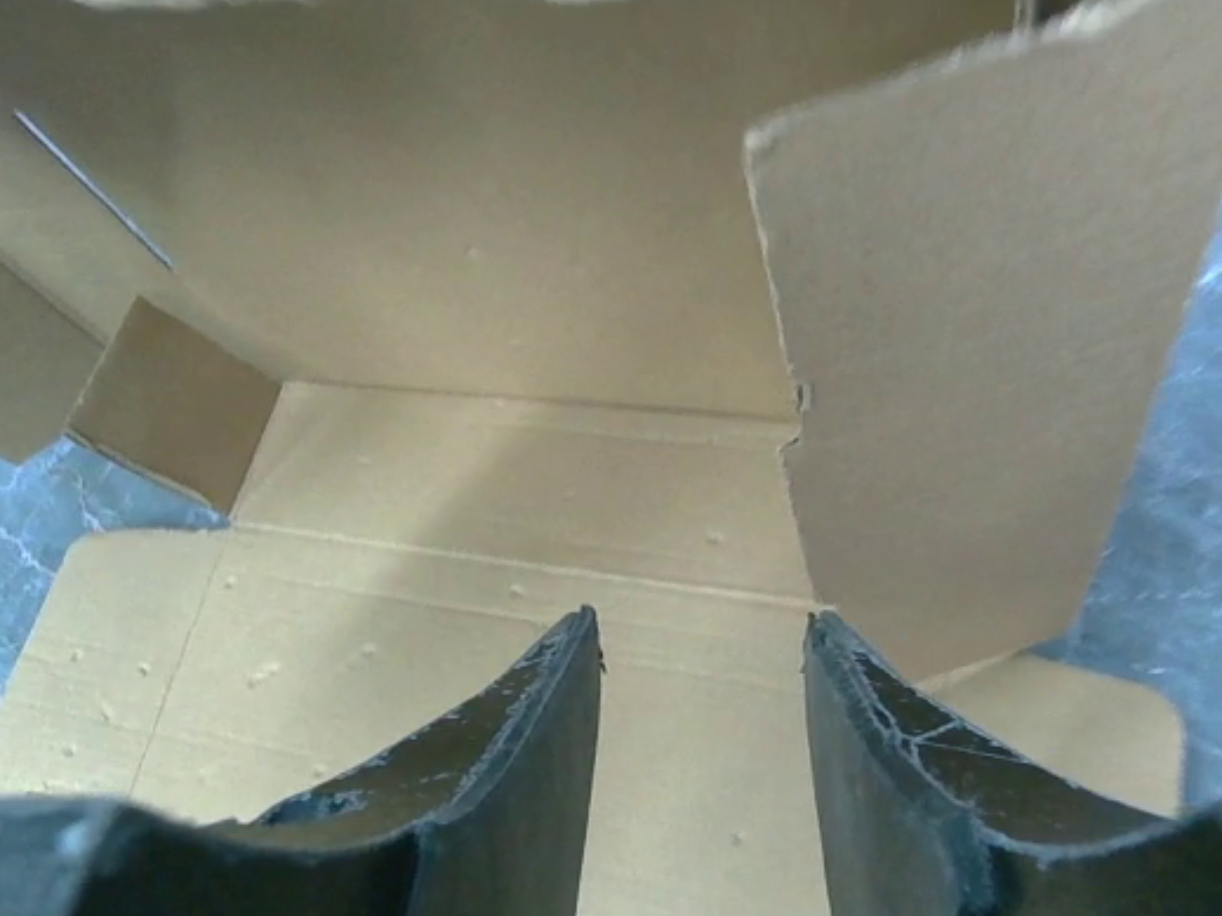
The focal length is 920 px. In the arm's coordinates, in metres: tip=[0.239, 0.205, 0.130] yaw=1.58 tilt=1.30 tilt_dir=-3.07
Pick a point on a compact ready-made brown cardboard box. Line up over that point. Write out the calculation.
Compact ready-made brown cardboard box: pixel (479, 352)
Where the gripper would land: (792, 752)
Offset right in the picture ≈ -0.090 m
Offset up in the picture ≈ 0.122 m
Picture right, in the arm's axes = (cos(yaw), sin(yaw)) = (cos(1.58), sin(1.58)) = (-0.009, 1.000)
Picture up, in the arm's axes = (-sin(yaw), cos(yaw)) = (-1.000, -0.009)
Move = offset right × picture right + offset up × picture up = -0.090 × (-0.009, 1.000) + 0.122 × (-1.000, -0.009) = (-0.121, -0.091) m
New position = tip + move = (0.239, 0.205) + (-0.121, -0.091) = (0.118, 0.114) m
Length of the move = √((-0.121)² + (-0.091)²) = 0.151 m
Lined up before moving (within 0.02 m)? 0.151 ≥ 0.02, so no
